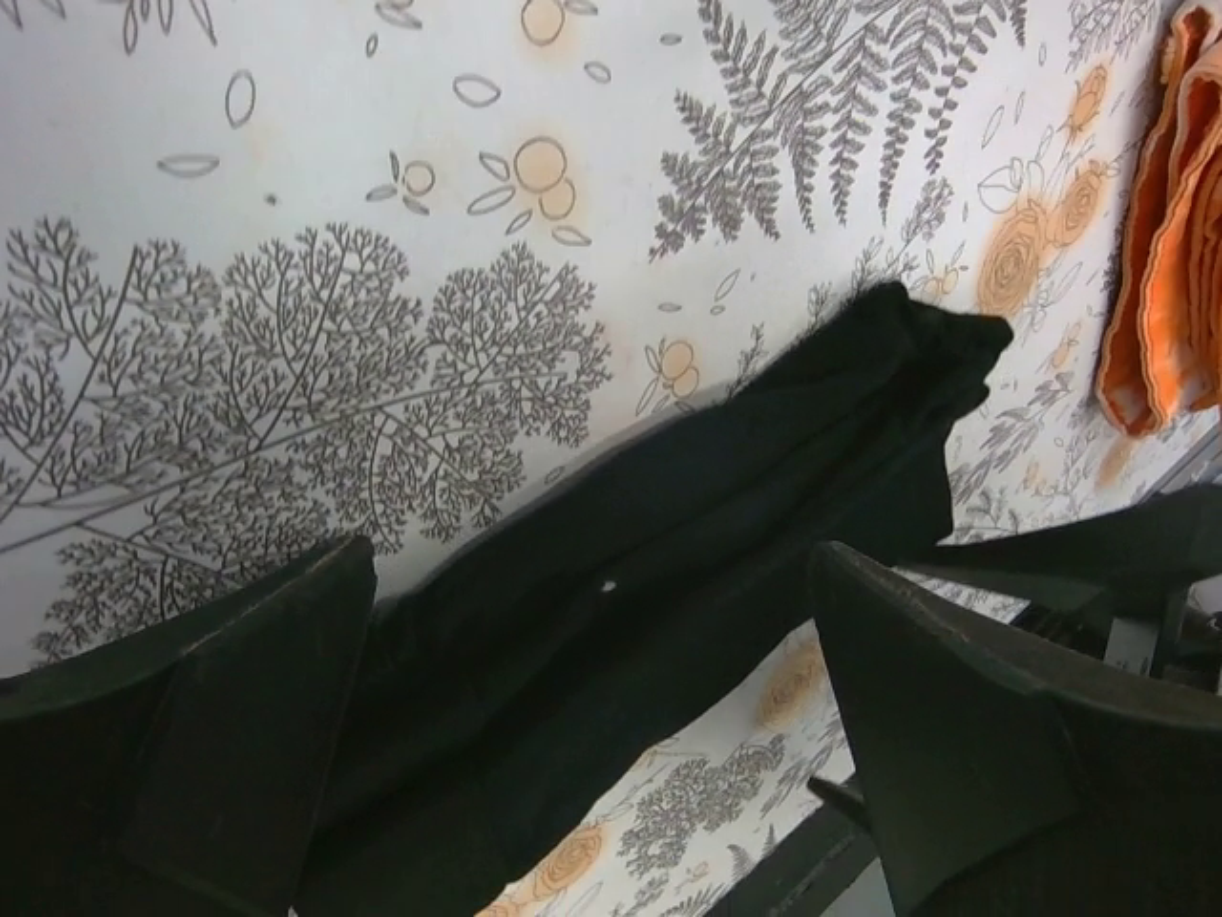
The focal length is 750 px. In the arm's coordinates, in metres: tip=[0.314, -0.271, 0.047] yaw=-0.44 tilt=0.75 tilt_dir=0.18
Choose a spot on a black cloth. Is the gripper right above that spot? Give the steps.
Black cloth: pixel (575, 639)
Going straight down, the gripper lands at: (514, 499)
Gap right in the picture ≈ 0.012 m
Gap up in the picture ≈ -0.041 m
Picture right, in the arm's axes = (cos(yaw), sin(yaw)) = (cos(-0.44), sin(-0.44)) = (0.905, -0.426)
Picture up, in the arm's axes = (-sin(yaw), cos(yaw)) = (0.426, 0.905)
Move = gap right * picture right + gap up * picture up = 0.012 * (0.905, -0.426) + (-0.041) * (0.426, 0.905) = (-0.007, -0.042) m
New position = tip + move = (0.314, -0.271) + (-0.007, -0.042) = (0.307, -0.313) m
Distance to move = sqrt((-0.007)^2 + (-0.042)^2) = 0.043 m
Lined up (within 0.02 m)? 0.043 >= 0.02, so no
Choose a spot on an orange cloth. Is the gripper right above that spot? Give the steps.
Orange cloth: pixel (1159, 358)
Going straight down, the gripper lands at: (514, 499)
Gap right in the picture ≈ 0.307 m
Gap up in the picture ≈ -0.020 m (measured in the arm's xy plane; from this camera angle, the point appears above the landing spot)
Picture right, in the arm's axes = (cos(yaw), sin(yaw)) = (cos(-0.44), sin(-0.44)) = (0.905, -0.426)
Picture up, in the arm's axes = (-sin(yaw), cos(yaw)) = (0.426, 0.905)
Move = gap right * picture right + gap up * picture up = 0.307 * (0.905, -0.426) + (-0.020) * (0.426, 0.905) = (0.269, -0.149) m
New position = tip + move = (0.314, -0.271) + (0.269, -0.149) = (0.583, -0.420) m
Distance to move = sqrt(0.269^2 + (-0.149)^2) = 0.308 m
Lined up (within 0.02 m)? 0.308 >= 0.02, so no
